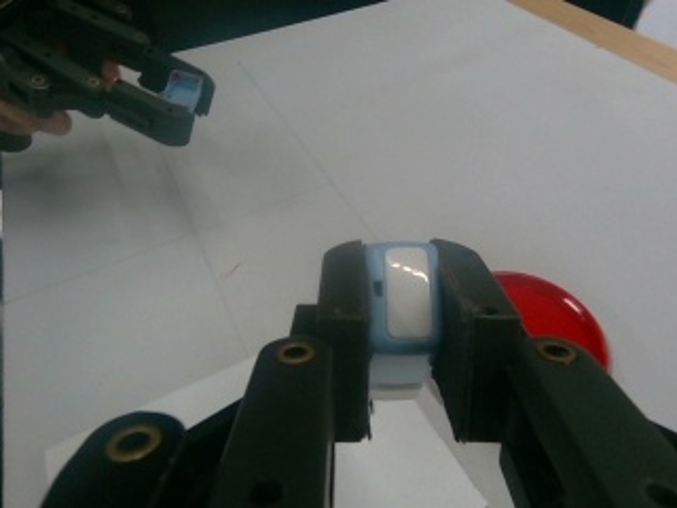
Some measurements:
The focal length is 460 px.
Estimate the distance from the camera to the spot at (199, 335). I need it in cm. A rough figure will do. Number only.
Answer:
23
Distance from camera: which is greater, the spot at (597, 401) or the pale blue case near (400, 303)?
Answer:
pale blue case near (400, 303)
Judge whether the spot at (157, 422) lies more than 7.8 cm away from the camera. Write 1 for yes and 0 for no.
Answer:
0
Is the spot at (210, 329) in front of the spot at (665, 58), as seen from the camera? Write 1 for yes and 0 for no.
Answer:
1
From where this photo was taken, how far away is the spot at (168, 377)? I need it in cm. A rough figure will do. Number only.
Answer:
22
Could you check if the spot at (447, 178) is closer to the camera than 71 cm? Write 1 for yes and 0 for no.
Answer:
1
